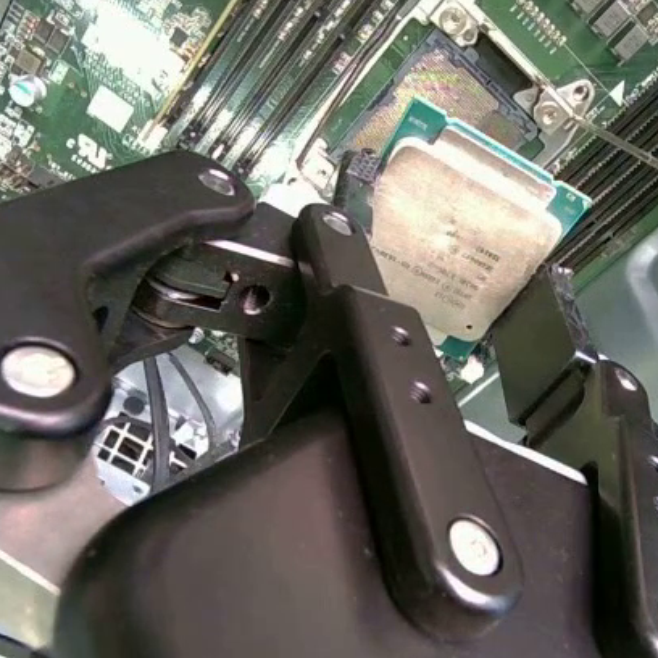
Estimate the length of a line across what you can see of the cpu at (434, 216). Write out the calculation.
Physical span ~ 4.3 cm
Endpoints: (376, 180), (530, 275)
Apparent span = sqrt((530 - 376)**2 + (275 - 180)**2) = 181 px
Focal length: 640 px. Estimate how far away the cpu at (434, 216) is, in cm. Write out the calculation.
Distance from the camera = focal length * physical span / apparent span = 640 * 4.3 / 181 = 15.2 cm
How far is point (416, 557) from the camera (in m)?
0.06
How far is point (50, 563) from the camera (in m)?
0.06
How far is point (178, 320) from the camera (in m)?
0.10
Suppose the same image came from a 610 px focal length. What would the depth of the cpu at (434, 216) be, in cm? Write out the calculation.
Distance from the camera = focal length * physical span / apparent span = 610 * 4.3 / 181 = 14.5 cm
